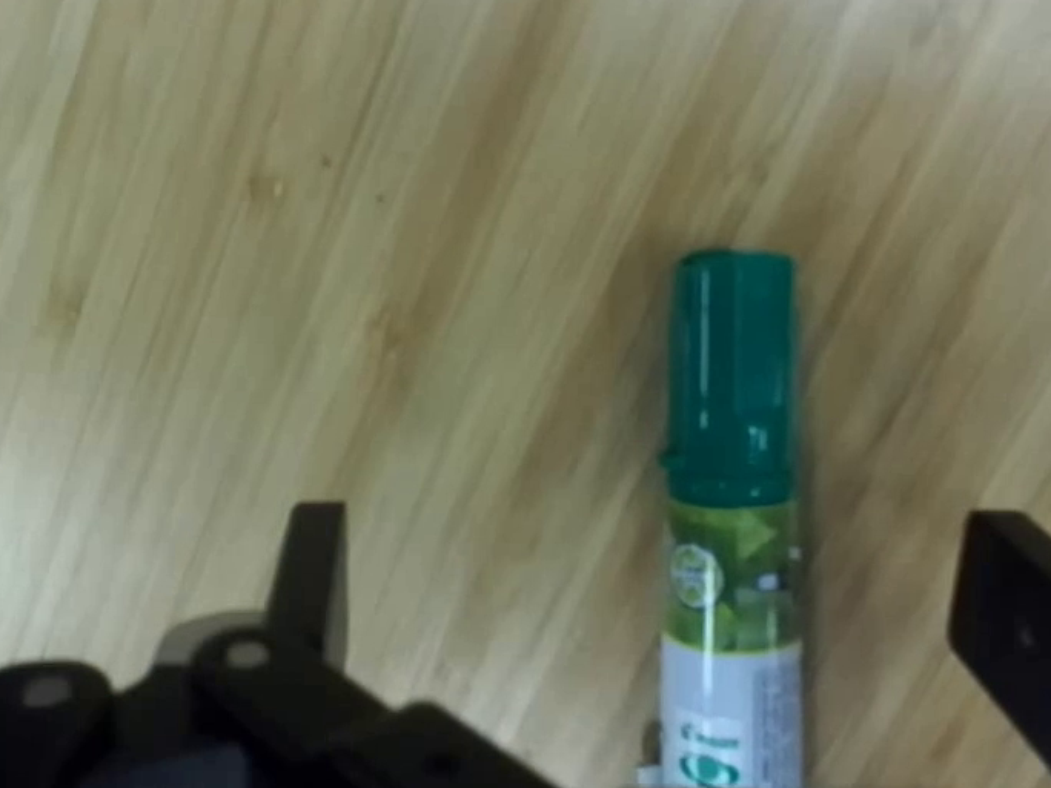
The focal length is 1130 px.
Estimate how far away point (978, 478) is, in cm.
16.7
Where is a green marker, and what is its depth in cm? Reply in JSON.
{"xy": [735, 539], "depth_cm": 15.5}
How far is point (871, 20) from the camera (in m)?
0.157
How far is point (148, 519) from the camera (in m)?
0.196
